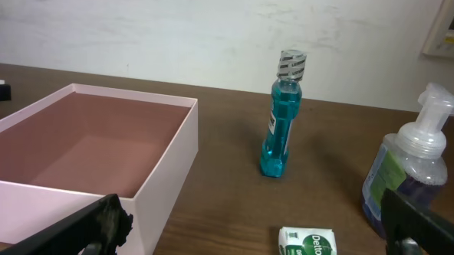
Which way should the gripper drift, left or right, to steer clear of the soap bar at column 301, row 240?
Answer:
left
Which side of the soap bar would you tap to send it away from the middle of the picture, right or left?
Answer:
left
